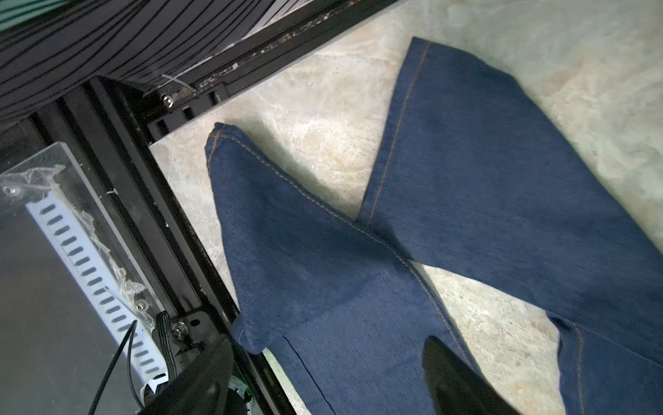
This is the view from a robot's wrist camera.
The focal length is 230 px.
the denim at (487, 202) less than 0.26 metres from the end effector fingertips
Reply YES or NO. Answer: YES.
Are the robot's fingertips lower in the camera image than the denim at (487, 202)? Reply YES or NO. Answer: YES.
